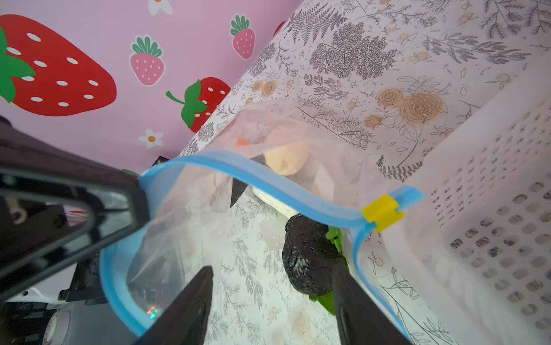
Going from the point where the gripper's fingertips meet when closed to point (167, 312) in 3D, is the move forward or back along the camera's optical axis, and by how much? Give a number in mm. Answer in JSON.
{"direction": "back", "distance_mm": 28}

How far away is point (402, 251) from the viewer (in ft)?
0.431

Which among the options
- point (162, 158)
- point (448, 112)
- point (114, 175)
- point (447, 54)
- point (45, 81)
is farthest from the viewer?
point (162, 158)

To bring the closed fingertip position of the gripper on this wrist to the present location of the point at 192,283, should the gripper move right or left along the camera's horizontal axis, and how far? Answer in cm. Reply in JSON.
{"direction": "left", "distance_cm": 3.2}

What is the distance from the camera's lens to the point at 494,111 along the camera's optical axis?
0.425 feet

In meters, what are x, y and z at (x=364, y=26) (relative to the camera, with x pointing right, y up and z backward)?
(0.161, 0.234, -0.340)

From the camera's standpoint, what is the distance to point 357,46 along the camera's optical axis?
0.334 m

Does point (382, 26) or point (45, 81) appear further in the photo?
point (45, 81)

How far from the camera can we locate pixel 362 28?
13.37 inches

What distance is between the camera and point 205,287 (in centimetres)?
8.5

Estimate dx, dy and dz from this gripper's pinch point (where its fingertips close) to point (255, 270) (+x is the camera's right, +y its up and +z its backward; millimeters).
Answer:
(-26, -100, -208)

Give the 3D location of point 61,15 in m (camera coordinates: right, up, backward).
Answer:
(-0.372, 0.250, -0.339)

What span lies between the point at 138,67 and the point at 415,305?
0.612 m

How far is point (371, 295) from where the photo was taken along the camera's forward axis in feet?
0.711

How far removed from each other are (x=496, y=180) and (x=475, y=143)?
85 mm

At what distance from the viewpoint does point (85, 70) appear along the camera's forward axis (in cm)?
39.5

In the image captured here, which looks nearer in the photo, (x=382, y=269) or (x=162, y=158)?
(x=382, y=269)

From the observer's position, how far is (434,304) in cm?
11.6

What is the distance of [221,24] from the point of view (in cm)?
46.3

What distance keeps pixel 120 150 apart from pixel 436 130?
0.677 metres

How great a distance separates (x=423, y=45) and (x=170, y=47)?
1.604 ft

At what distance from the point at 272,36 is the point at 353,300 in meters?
0.609

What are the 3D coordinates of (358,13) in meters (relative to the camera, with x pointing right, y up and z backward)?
(0.159, 0.267, -0.357)

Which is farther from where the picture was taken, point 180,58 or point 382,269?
point 180,58

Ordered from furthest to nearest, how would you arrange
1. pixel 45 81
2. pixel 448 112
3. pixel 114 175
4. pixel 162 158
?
pixel 162 158, pixel 45 81, pixel 448 112, pixel 114 175

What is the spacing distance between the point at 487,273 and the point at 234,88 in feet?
1.705

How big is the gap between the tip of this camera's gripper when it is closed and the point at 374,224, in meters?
0.073
